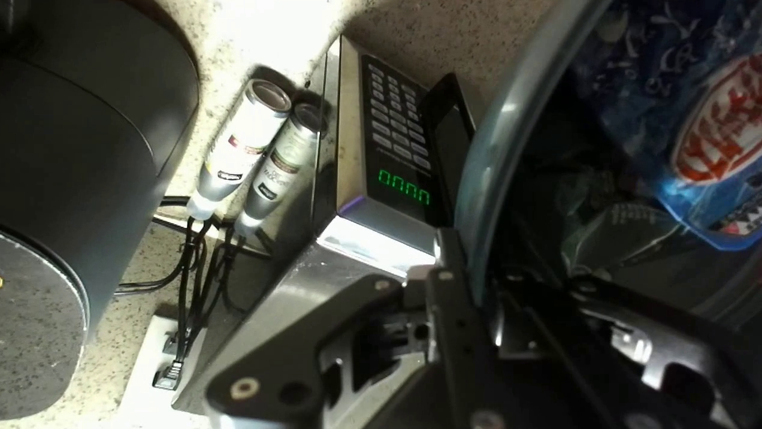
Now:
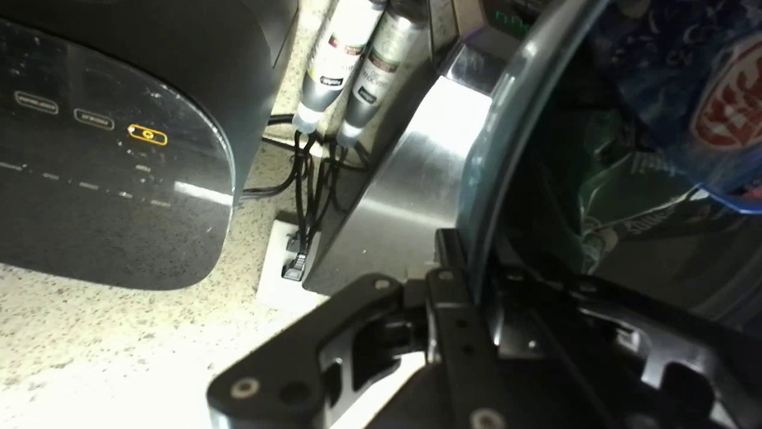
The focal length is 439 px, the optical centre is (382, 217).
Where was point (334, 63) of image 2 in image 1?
[233, 161]
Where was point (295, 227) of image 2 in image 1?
[176, 326]
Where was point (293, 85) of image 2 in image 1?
[191, 170]
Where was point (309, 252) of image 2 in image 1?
[188, 356]
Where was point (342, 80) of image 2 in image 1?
[241, 175]
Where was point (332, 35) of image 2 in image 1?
[232, 135]
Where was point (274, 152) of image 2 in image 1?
[164, 233]
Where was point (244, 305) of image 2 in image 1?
[100, 423]
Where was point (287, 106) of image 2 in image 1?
[183, 188]
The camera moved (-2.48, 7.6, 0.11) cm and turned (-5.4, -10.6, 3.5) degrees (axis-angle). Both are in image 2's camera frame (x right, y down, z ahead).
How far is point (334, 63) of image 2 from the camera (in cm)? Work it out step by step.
Same point in image 1: (233, 161)
Lens distortion: small
Corrected for the turn = (233, 161) rotated by (5.4, 10.6, -3.5) degrees = (313, 128)
Parallax in y = 128 - 63 = 65 px
Pixels from centre = 128 - 217 = -89 px
Depth = (focal length * move down - pixels from centre * move ahead) / parallax = (439 * 7.6 - (-89) * 0.11) / 65 = (3336.4 - (-9.79)) / 65 = 3346.19 / 65 = 51.5 cm
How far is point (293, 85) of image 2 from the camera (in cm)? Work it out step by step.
Same point in image 1: (191, 170)
Lens distortion: small
Corrected for the turn = (191, 170) rotated by (5.4, 10.6, -3.5) degrees = (276, 141)
Parallax in y = 141 - 85 = 56 px
Pixels from centre = 141 - 217 = -76 px
Depth = (focal length * move down - pixels from centre * move ahead) / parallax = (439 * 7.6 - (-76) * 0.11) / 56 = (3336.4 - (-8.36)) / 56 = 3344.76 / 56 = 59.7 cm
